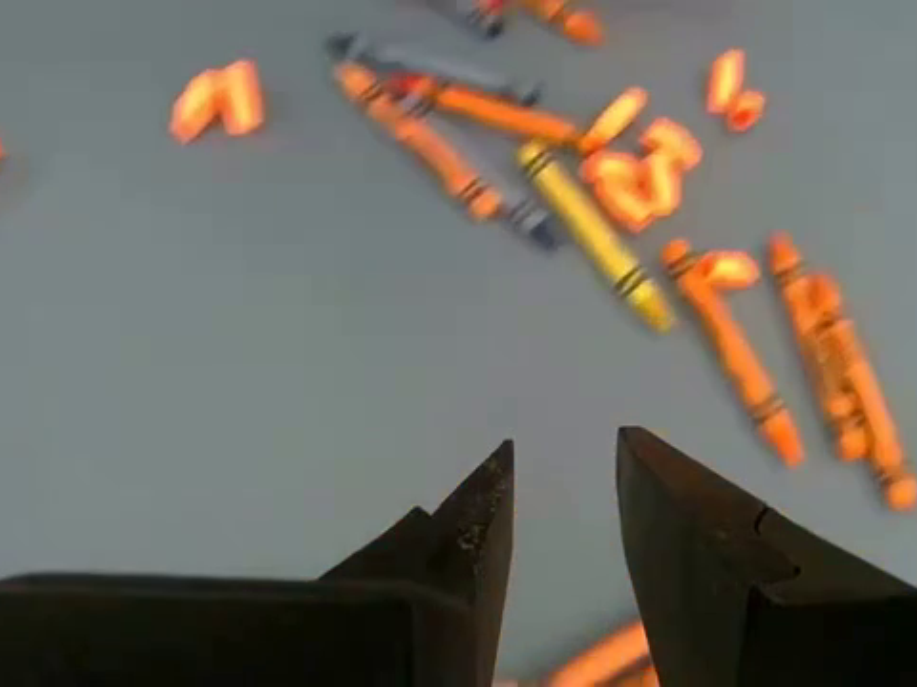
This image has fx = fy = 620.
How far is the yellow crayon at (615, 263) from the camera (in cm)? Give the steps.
Actual size ≈ 9.2 cm
Endpoints: (527, 144), (666, 331)
Size in pixels = √((666 - 527)² + (331 - 144)²) = 233 px
Depth = focal length · actual size / size in pixels = 620 · 9.2 / 233 = 24.5 cm
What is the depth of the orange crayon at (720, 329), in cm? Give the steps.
Actual size ≈ 9.1 cm
Endpoints: (670, 243), (798, 462)
Size in pixels = √((798 - 670)² + (462 - 243)²) = 254 px
Depth = focal length · actual size / size in pixels = 620 · 9.1 / 254 = 22.2 cm
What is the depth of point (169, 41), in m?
0.249
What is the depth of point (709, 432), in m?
0.212
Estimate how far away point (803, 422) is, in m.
0.219
